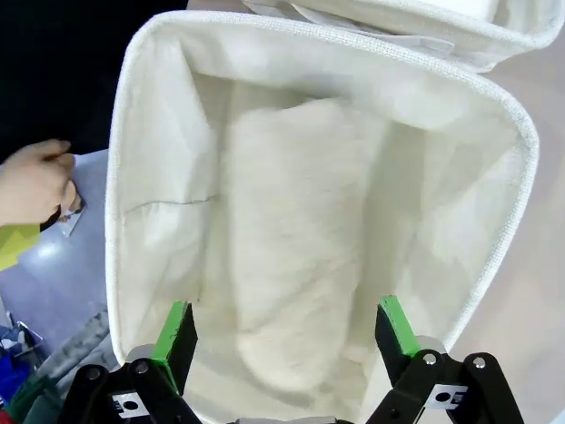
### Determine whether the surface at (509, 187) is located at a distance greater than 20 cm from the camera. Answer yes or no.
No

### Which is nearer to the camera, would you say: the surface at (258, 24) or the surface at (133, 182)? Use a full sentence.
In the depth comparison of the surface at (258, 24) and the surface at (133, 182), the closer one is the surface at (258, 24).

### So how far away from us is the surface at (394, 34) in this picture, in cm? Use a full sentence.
The surface at (394, 34) lies at roughly 17.5 cm from the camera.

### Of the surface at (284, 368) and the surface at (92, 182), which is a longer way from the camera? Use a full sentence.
Seen from the camera, of the surface at (284, 368) and the surface at (92, 182) the further one is the surface at (92, 182).

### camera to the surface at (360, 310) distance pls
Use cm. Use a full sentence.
The surface at (360, 310) is at a depth of 29.7 cm.

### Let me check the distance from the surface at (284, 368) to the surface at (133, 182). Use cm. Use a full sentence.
The distance separating the surface at (284, 368) and the surface at (133, 182) is roughly 19.8 cm.

